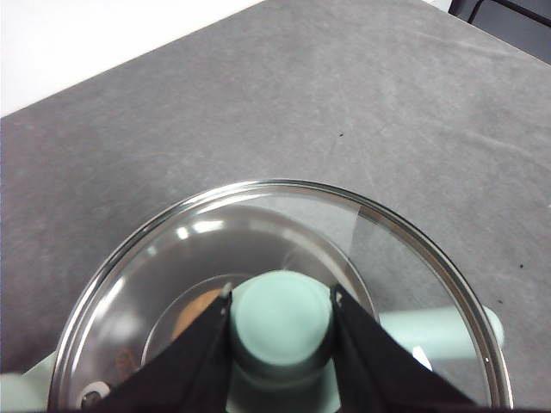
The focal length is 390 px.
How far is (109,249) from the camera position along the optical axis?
1.221 ft

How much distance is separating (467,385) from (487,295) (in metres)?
0.096

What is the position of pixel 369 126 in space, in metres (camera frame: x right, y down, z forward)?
(0.112, -0.102, 0.501)

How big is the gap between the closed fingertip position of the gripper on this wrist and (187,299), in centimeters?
5.8

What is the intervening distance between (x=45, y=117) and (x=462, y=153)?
0.505 meters

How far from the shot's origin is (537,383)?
13.14 inches

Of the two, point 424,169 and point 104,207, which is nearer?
point 104,207

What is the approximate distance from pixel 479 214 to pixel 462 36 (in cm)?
36.4

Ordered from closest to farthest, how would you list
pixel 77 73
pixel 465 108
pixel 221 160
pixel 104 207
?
pixel 104 207 < pixel 221 160 < pixel 77 73 < pixel 465 108

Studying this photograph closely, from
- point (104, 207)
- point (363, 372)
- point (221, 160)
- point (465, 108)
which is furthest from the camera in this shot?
point (465, 108)

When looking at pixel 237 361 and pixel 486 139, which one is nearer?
pixel 237 361

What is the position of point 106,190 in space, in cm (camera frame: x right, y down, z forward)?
(-18.4, -1.7, 41.1)

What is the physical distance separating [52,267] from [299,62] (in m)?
0.411

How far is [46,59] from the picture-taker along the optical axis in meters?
0.458

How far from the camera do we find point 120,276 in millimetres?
160

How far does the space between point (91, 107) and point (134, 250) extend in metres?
0.382

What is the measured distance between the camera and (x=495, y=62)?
1.991ft

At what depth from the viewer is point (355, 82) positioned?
552 millimetres

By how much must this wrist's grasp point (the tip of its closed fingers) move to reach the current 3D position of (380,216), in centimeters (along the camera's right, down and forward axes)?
(4.3, -2.5, 5.0)

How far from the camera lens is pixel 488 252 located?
407 mm

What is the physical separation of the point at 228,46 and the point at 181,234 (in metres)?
0.474

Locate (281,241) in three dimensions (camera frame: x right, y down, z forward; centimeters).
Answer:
(0.0, 1.6, 17.7)

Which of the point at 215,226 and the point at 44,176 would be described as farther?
the point at 44,176

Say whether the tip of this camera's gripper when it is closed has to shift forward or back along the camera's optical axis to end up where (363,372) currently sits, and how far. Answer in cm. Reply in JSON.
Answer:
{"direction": "back", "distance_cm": 4.1}

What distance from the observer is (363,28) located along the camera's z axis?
0.634m

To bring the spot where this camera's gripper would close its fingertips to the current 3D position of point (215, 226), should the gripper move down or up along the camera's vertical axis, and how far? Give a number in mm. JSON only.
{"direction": "up", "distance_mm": 21}

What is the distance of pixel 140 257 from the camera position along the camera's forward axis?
0.165 metres
